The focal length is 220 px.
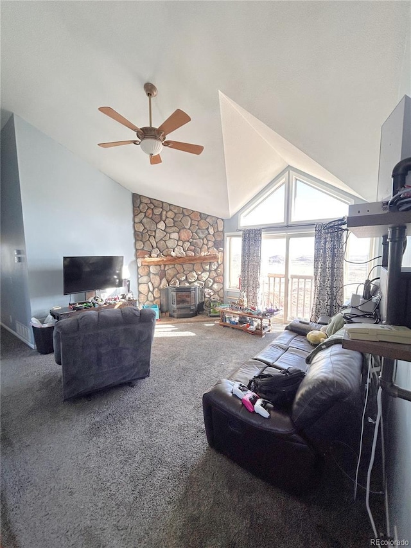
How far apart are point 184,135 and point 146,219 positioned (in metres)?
2.53

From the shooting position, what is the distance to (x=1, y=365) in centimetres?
291

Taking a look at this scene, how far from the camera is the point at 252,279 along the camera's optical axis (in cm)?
489

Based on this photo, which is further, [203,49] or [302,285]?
[302,285]

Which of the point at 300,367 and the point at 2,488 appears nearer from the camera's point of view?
the point at 2,488

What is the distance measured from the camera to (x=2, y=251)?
13.0 feet

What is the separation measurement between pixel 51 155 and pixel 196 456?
4566mm

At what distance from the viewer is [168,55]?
202 cm

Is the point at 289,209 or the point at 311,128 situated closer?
the point at 311,128

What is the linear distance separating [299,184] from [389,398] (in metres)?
3.94

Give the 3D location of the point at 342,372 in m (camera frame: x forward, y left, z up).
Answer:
(1.15, -0.73, -0.52)

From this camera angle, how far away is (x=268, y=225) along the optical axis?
4742mm

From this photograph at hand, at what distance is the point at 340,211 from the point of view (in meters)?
4.01

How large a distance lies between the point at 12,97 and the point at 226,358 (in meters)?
4.59

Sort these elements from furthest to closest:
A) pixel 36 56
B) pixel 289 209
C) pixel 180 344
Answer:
1. pixel 289 209
2. pixel 180 344
3. pixel 36 56

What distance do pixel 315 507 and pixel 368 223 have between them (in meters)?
1.61

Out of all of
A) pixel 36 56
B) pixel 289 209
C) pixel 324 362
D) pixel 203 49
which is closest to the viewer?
pixel 324 362

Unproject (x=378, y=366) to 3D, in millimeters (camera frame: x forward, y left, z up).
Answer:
(1534, -1226, -655)

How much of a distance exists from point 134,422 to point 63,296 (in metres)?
2.77

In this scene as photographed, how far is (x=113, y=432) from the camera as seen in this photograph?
1817mm

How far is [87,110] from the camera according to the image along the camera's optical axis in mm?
2861

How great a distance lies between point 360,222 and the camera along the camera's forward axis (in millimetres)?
710

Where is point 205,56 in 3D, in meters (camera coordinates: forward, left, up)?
(1.95, 0.00, 1.96)
